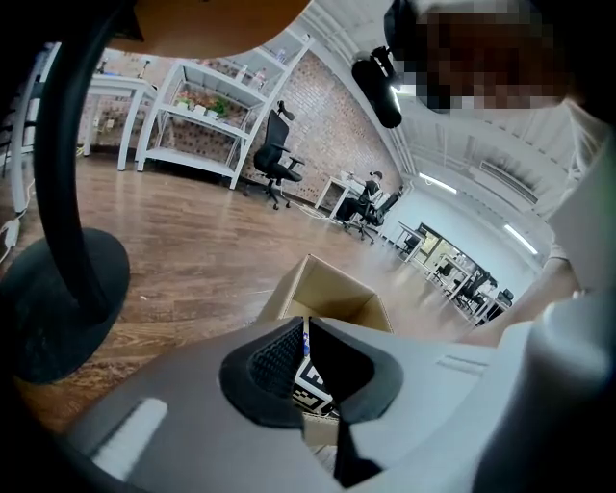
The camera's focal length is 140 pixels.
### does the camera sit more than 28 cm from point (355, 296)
Yes.

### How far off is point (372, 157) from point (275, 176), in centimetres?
285.8 cm.

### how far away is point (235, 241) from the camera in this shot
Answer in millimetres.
711 mm.

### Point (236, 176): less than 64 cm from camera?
No.

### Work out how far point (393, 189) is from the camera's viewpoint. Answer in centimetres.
456.6 cm.

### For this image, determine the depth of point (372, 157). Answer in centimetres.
309.7 cm.

